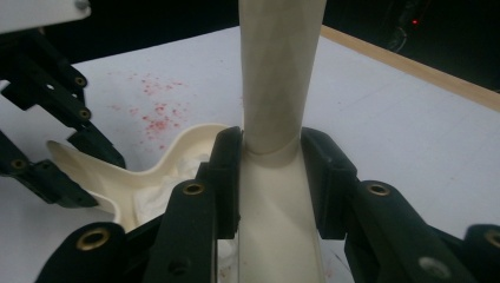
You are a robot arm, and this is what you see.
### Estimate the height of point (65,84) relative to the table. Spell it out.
three inches

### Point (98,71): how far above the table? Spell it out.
zero inches

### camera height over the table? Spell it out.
seven inches

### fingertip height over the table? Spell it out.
three inches

